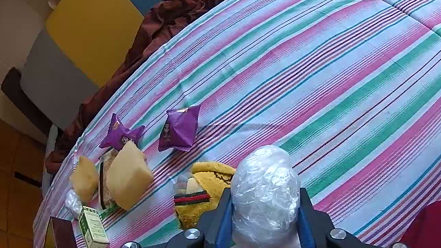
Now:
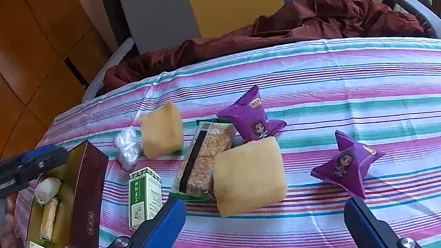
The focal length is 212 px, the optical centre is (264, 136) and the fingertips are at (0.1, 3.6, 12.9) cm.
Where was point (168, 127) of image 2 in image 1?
[84, 173]
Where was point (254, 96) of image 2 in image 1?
[115, 121]
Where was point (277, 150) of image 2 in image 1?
[133, 147]
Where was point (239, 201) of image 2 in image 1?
[122, 194]
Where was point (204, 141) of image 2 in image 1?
[103, 169]
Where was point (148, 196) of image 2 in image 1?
[89, 224]
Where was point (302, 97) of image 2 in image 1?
[151, 100]
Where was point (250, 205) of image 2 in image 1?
[132, 193]
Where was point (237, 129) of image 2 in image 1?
[116, 149]
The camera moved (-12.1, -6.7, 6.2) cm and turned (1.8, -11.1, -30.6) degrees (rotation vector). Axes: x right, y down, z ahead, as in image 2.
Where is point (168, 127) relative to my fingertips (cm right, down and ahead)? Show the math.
In image 1: (84, 173)
Lens distortion: too large to triangulate
Depth by eye: about 25.6 cm
Right of the camera: about -12.5 cm
Down from the camera: about -1.2 cm
Offset = (right, down, depth) - fingertips = (-12.5, -1.2, 25.6) - (0.1, 3.6, 12.9) = (-12.6, -4.8, 12.7) cm
Between the fingers? no
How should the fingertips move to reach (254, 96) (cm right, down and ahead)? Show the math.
In image 1: (115, 121)
Lens distortion: too large to triangulate
Depth by eye: about 23.4 cm
Right of the camera = (x - centre x) * depth / focal length = (254 - 264) * 23.4 / 212 = -1.1 cm
Down from the camera = (y - centre y) * depth / focal length = (96 - 136) * 23.4 / 212 = -4.4 cm
Offset = (right, down, depth) - fingertips = (-1.1, -4.4, 23.4) - (0.1, 3.6, 12.9) = (-1.2, -8.0, 10.5) cm
Between the fingers? no
